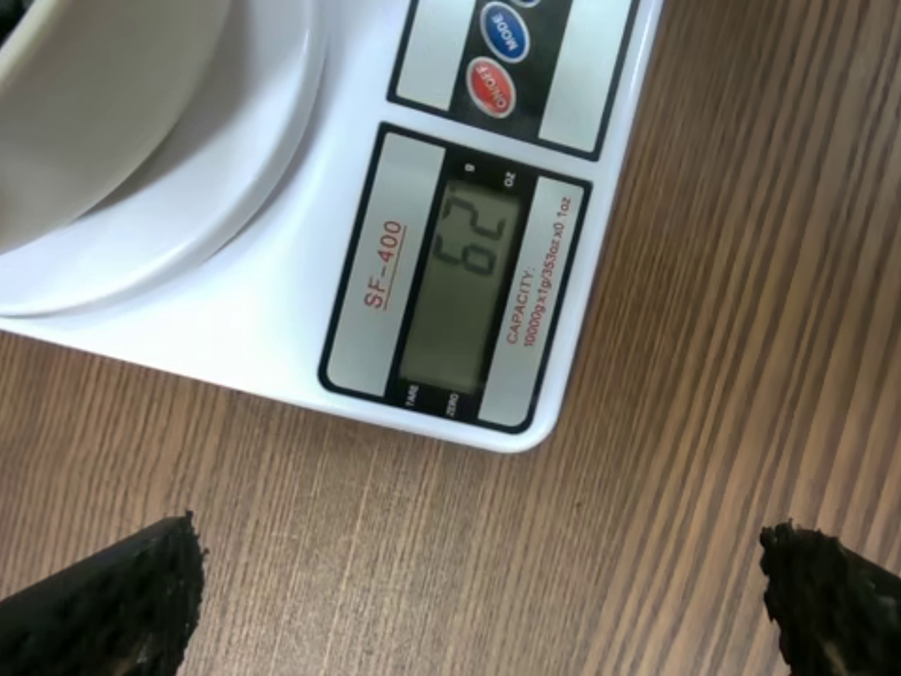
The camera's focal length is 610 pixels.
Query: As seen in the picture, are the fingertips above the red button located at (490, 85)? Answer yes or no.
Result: No.
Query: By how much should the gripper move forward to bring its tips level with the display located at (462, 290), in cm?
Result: Roughly 7.3 centimeters ahead of the tips.
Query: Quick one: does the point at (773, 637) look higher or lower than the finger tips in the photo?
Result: In the photo, the point at (773, 637) appears lower than the finger tips.
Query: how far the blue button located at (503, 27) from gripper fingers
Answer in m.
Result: I'd put it at 0.125 meters.
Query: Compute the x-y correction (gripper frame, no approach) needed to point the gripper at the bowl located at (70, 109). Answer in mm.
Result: Shift 56 millimeters to the left and 64 millimeters up.
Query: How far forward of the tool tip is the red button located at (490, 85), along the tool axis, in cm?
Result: Still 9.4 centimeters.
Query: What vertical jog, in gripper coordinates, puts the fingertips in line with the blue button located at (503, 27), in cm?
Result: It's 7.6 centimeters up in the gripper's frame.
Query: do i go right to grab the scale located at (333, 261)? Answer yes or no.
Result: No.
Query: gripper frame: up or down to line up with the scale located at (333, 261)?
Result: You'd move up.
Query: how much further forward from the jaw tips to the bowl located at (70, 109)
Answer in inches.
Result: Still 0.6 inches.
